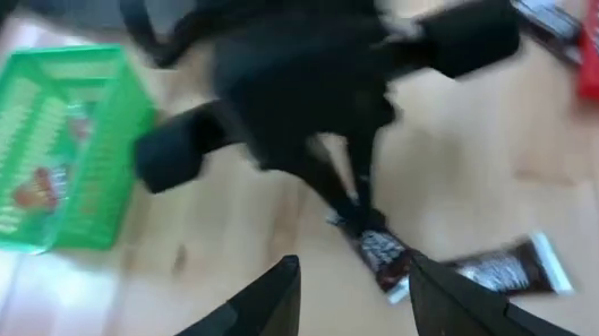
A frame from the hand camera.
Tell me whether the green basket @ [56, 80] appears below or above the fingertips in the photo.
Above

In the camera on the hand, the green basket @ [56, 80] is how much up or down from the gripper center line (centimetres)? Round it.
Up 5 cm

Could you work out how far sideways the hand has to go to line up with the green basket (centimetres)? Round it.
Left 23 cm

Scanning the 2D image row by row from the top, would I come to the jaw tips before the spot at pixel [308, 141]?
No

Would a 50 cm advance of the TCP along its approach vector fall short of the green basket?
No

